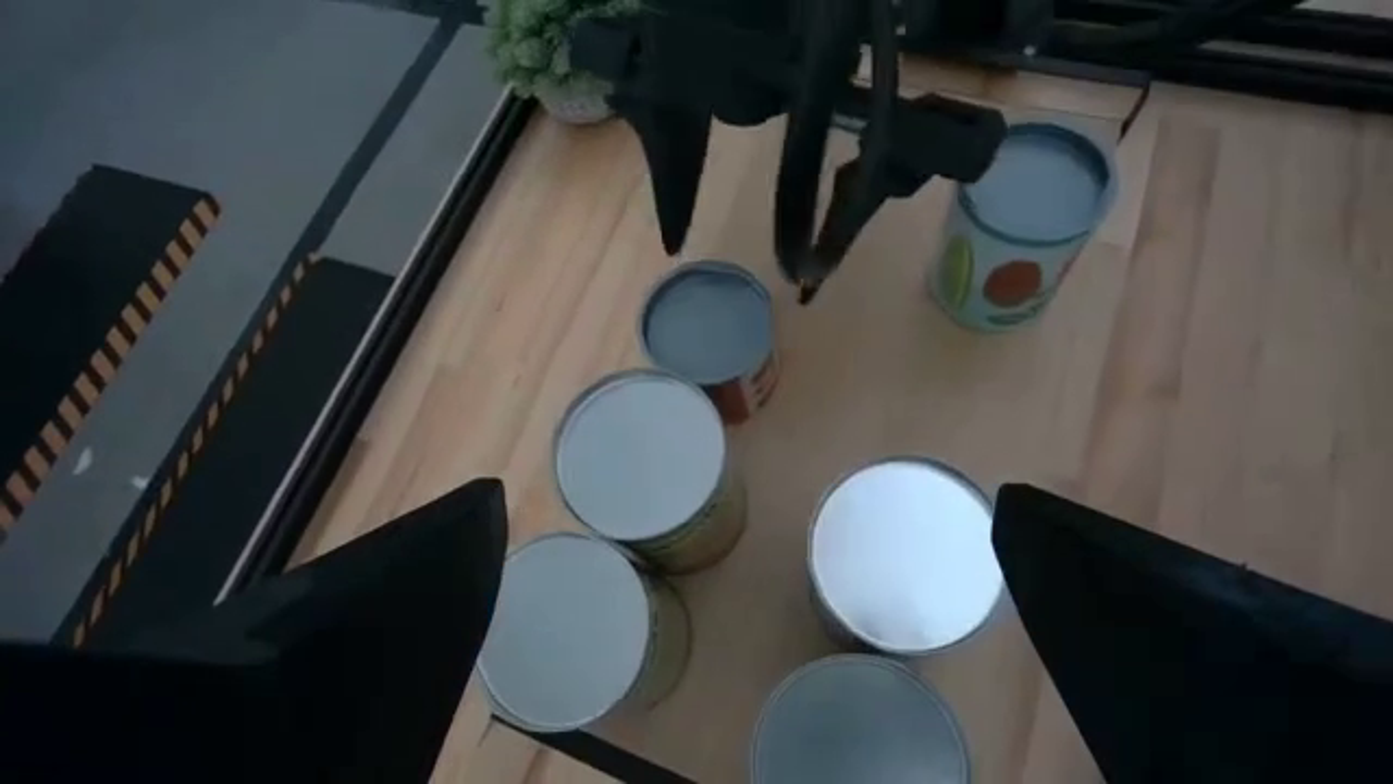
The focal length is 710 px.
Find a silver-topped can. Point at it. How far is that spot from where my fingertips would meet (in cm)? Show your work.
Where the fingertips would meet: at (766, 522), depth ≈ 11.0 cm
Silver-topped can: at (902, 558), depth ≈ 24.1 cm
Forward = object depth − fingertip depth = 24.1 − 11.0 = 13.1 cm
Right of the fingertips ≈ 5.9 cm
Down from the fingertips ≈ 3.6 cm
Total distance = √(forward² + right² + down²) = √(13.1² + 5.9² + 3.6²) = 14.8 cm
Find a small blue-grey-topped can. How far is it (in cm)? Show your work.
Location: (1028, 214)
Opposite edges: (955, 318), (1077, 133)
Apparent size = √((1077 − 955)² + (318 − 133)²) = 222 px
Real size ≈ 9.9 cm
Distance = focal length × real size / apparent size = 710 × 9.9 / 222 = 31.7 cm
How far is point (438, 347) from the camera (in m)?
0.58
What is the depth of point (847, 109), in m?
0.28
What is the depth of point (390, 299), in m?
0.58
